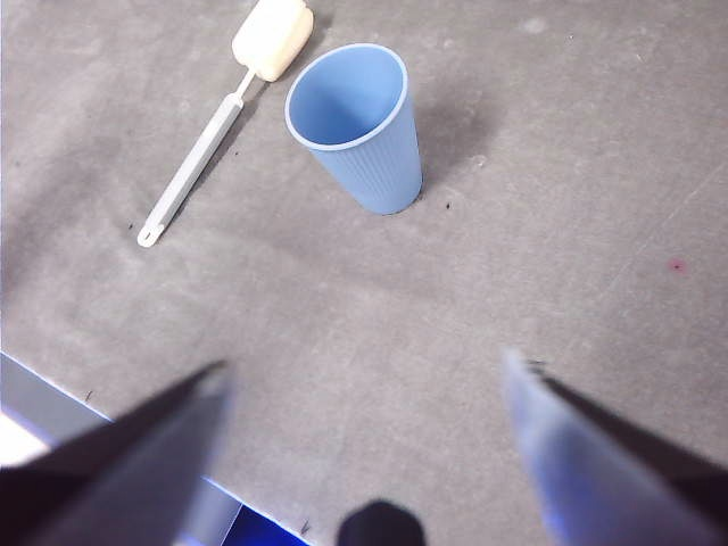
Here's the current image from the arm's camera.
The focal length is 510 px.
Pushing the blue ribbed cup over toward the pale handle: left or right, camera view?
left
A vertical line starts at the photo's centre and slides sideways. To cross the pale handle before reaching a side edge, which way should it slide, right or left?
left
